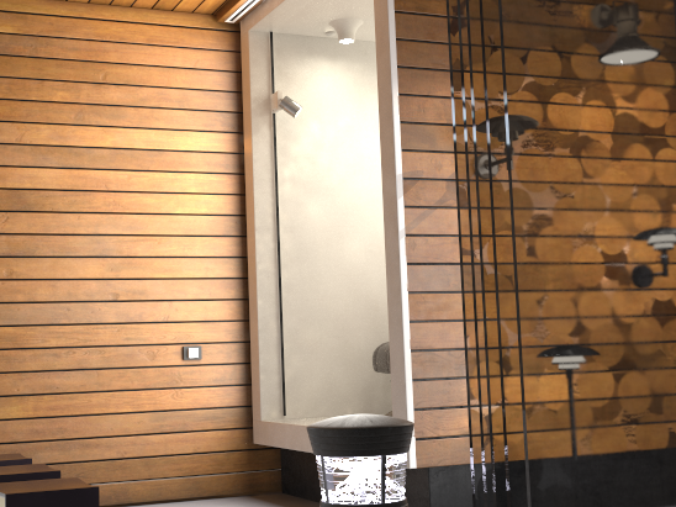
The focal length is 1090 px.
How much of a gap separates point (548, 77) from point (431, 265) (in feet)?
8.77

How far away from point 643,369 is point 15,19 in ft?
16.5

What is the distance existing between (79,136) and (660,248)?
15.2 feet

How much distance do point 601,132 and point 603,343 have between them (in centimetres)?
49

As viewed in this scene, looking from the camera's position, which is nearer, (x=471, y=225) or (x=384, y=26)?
(x=471, y=225)

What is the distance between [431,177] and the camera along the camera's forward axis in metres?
5.19

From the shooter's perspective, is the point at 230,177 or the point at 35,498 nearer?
the point at 35,498

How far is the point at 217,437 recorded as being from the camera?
674 centimetres

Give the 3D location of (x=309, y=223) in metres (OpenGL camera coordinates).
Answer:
(-0.19, 0.19, -6.94)

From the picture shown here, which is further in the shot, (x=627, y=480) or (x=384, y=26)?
(x=384, y=26)

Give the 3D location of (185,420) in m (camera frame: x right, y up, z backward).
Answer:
(-0.93, -1.02, -6.66)

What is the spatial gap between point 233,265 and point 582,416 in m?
4.62

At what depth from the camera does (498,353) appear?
8.30ft

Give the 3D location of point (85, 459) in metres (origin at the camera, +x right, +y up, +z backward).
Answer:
(-1.48, -1.21, -6.38)

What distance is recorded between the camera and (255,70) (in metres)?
6.90

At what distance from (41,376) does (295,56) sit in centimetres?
256

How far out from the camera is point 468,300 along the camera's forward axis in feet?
8.57

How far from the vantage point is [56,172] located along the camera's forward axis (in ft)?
21.3

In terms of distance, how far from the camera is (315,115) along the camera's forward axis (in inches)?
277

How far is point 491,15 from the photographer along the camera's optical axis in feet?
8.36

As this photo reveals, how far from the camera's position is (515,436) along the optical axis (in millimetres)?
2459

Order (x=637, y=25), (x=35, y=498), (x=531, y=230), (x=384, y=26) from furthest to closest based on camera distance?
(x=384, y=26)
(x=35, y=498)
(x=637, y=25)
(x=531, y=230)

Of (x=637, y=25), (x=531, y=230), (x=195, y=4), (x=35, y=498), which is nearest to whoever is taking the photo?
(x=531, y=230)
